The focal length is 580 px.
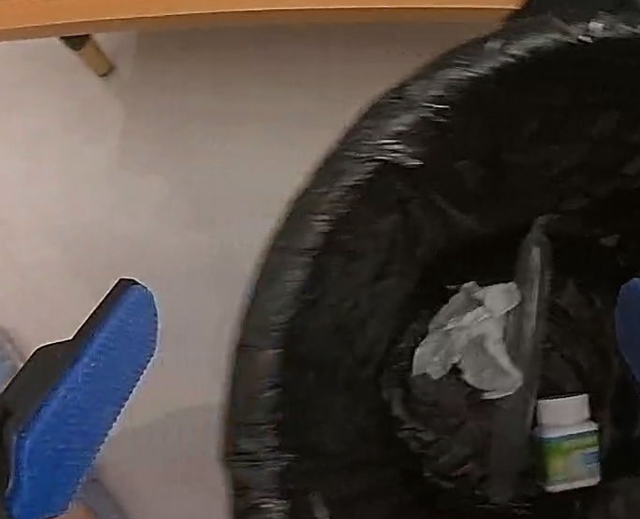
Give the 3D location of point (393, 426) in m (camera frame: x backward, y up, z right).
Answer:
(-0.396, -0.120, 0.049)

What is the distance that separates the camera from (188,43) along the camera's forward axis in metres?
0.481

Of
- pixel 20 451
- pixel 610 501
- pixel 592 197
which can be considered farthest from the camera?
pixel 610 501

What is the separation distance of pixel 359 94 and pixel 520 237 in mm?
187

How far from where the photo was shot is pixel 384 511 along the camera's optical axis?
10.37 inches

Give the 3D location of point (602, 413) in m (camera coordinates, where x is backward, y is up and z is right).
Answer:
(-0.378, -0.123, 0.200)

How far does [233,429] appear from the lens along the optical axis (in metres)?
0.164

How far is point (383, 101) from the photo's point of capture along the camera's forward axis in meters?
0.176

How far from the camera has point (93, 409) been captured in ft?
0.297

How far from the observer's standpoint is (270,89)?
47.1 cm

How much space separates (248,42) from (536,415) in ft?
1.260

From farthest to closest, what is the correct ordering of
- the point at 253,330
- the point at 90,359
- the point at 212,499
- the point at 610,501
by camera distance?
the point at 212,499, the point at 610,501, the point at 253,330, the point at 90,359

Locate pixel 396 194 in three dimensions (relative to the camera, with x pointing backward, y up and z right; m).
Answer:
(-0.195, 0.022, 0.026)

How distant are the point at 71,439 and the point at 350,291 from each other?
140 millimetres

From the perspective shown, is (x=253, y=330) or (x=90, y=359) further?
(x=253, y=330)

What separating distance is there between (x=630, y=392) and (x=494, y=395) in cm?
10.4

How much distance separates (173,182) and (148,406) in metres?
0.188

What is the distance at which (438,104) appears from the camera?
0.174 meters

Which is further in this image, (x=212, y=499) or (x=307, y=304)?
(x=212, y=499)

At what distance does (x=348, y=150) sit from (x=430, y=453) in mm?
295

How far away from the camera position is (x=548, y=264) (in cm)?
35.9

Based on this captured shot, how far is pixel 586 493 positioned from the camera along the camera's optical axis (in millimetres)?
348

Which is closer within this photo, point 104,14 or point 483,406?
point 104,14
